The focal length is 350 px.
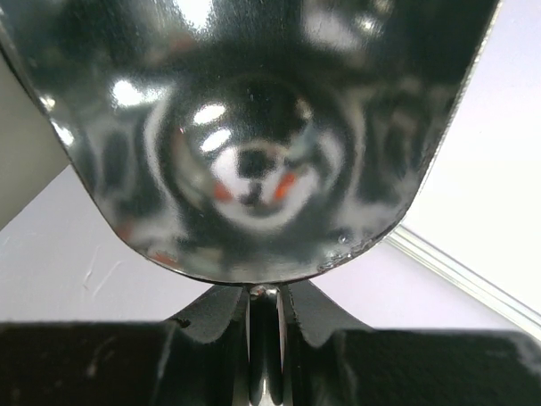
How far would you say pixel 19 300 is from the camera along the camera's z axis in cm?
46.2

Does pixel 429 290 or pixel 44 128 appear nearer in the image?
pixel 44 128

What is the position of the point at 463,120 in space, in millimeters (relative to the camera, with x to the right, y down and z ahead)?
(225, -95, 401)

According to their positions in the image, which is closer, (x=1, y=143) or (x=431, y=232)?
(x=1, y=143)

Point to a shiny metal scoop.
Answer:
(250,123)

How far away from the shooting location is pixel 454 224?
1.815ft

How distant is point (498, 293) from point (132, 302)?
2.000ft

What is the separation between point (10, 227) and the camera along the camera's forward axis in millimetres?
484

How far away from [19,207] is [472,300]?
753 mm

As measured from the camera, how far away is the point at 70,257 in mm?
495

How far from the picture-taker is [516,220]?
487 millimetres

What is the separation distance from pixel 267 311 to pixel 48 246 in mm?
511

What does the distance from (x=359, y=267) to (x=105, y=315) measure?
0.406 metres

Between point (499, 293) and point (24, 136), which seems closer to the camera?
point (24, 136)

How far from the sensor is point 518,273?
0.574 metres

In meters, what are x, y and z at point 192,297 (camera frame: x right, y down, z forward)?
(-0.115, 0.141, 0.519)

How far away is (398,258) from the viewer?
0.631 meters

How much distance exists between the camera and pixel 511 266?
567mm
